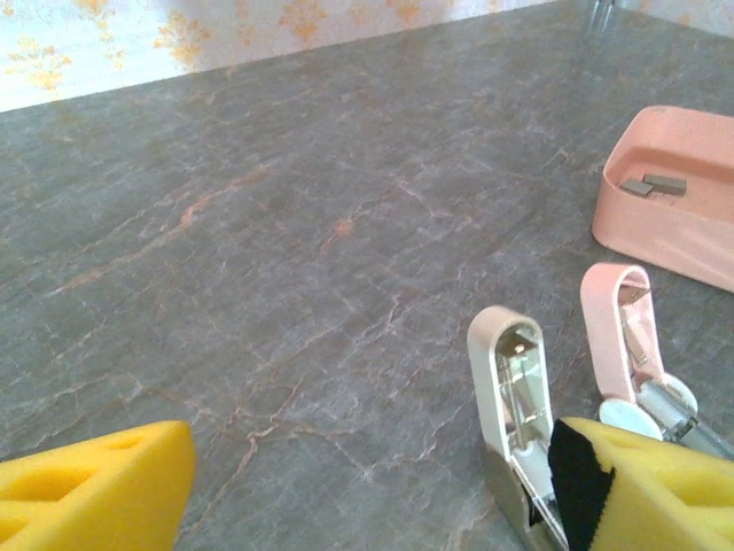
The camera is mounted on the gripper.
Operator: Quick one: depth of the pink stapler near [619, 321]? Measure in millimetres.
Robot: 170 millimetres.
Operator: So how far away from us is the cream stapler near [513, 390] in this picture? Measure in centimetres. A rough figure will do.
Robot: 16 centimetres.
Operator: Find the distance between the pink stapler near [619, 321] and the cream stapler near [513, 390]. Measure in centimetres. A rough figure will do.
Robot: 5 centimetres.
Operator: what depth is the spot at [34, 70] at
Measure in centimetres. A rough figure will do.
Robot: 45 centimetres.
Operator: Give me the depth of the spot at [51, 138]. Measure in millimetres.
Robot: 412 millimetres.
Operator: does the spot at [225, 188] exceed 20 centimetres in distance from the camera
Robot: Yes.
